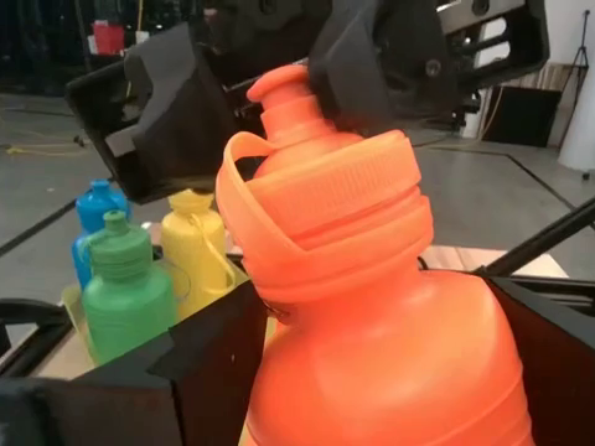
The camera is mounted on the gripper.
To make 'the blue bottle at <103, 198> is ___ the camera than the orange bottle at <389, 369>' false, which would you put in the blank, farther from or closer to?
Answer: Closer to
Would tapping the container at <191, 229> from the left move it closer to the middle of the image?
Answer: Yes
To move the container at <191, 229> off the picture by the shortest route, should it be slid left or right?
Answer: Left
To bring the blue bottle at <103, 198> horizontally closer to the orange bottle at <389, 369>, is moving it leftward in the image the wrong way?
Answer: Yes
With a barrier placed midway between the green bottle at <128, 295> and the orange bottle at <389, 369>, which side of it in the image, right or left, would the arm reach to grab the green bottle at <128, 295>?
Answer: Left
Does the orange bottle at <389, 369> fail to be farther from the camera than the blue bottle at <103, 198>?
Answer: Yes
